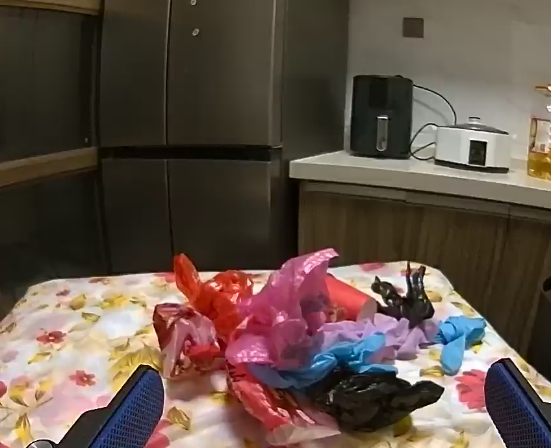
At which pixel can you see the tall fridge, and how far away, in inches? (213,39), 40.7 inches
Where in the image do you see a black bag, and how far from the camera (in inches)? (375,397), 12.3 inches
